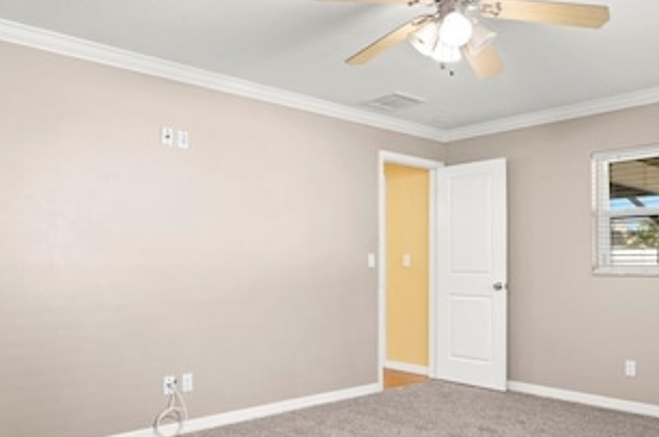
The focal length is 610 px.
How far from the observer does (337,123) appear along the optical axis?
516cm

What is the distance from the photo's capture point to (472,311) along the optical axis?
17.9 feet

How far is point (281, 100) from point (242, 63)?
26.8 inches

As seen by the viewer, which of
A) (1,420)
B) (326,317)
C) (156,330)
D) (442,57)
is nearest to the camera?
(442,57)

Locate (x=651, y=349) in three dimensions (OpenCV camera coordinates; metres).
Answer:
(2.41, 0.98, 4.34)

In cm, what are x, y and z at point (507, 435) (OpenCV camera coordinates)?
(117, 143, 383)

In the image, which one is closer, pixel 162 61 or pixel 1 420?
pixel 1 420

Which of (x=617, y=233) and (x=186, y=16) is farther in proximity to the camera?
(x=617, y=233)

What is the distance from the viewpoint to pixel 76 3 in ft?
10.7

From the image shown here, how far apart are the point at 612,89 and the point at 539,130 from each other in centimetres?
82

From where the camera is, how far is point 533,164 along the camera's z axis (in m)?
5.23

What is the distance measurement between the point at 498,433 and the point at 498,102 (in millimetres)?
2567

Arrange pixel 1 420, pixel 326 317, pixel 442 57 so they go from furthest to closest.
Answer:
1. pixel 326 317
2. pixel 1 420
3. pixel 442 57

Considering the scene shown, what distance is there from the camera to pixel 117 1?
10.5 feet

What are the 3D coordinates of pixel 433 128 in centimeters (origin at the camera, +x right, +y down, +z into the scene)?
(101, -84, 582)

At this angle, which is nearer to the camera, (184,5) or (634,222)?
(184,5)

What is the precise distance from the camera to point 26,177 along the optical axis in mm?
3559

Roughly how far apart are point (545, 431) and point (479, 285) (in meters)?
1.72

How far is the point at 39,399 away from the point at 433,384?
129 inches

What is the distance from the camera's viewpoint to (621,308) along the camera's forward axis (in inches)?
179

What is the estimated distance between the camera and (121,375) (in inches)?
151

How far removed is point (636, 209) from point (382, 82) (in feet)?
7.10

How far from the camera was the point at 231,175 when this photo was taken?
4455 mm
